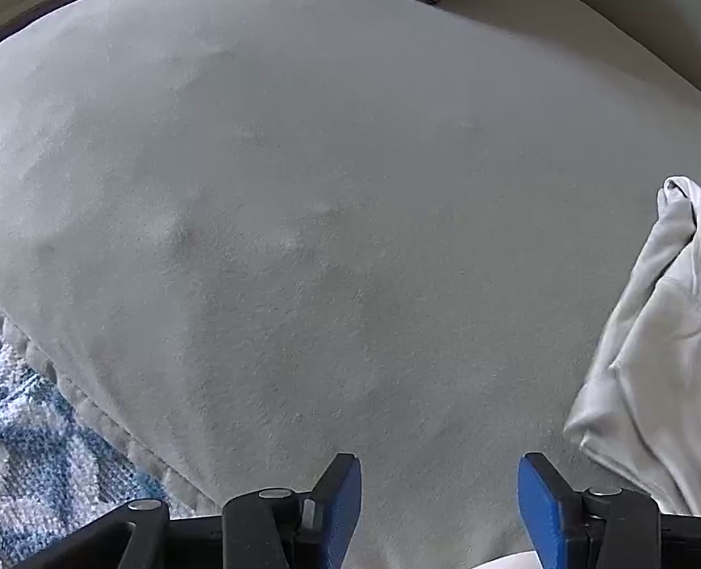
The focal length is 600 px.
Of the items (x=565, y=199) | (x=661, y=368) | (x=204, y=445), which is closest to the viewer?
(x=204, y=445)

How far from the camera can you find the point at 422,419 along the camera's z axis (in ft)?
0.73

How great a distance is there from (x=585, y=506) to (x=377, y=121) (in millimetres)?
267

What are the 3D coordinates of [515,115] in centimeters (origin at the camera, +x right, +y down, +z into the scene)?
(10.6, -11.3, 37.5)

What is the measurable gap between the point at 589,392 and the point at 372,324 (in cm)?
10.0

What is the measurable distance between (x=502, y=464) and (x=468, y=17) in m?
0.37

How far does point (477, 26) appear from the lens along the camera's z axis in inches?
17.27

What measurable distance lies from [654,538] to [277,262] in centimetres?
19.5

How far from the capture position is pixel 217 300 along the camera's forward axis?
0.23 meters

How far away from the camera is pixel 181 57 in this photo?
12.40 inches

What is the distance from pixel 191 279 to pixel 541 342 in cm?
15.6

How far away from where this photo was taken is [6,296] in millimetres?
234

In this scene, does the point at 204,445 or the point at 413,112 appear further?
the point at 413,112

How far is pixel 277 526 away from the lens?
0.309 feet

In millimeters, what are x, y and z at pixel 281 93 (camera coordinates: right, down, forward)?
(-40, -104, 317)

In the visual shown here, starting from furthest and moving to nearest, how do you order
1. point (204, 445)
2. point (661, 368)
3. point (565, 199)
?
point (565, 199) → point (661, 368) → point (204, 445)

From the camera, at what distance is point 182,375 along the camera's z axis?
8.66 inches

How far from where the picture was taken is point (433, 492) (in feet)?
0.69

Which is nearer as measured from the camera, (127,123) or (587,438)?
(587,438)

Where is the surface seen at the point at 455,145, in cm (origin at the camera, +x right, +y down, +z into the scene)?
(5.9, -8.0, 33.6)

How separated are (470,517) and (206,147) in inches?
7.95

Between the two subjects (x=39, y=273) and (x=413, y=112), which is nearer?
(x=39, y=273)

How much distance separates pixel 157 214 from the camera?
0.25 m
